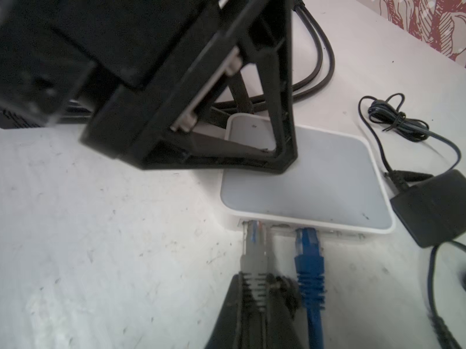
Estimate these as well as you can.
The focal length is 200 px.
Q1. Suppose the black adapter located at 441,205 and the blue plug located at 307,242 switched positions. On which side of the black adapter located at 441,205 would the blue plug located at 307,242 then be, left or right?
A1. right

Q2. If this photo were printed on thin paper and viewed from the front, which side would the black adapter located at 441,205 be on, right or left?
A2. right

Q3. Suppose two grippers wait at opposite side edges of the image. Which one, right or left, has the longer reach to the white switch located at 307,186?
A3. left

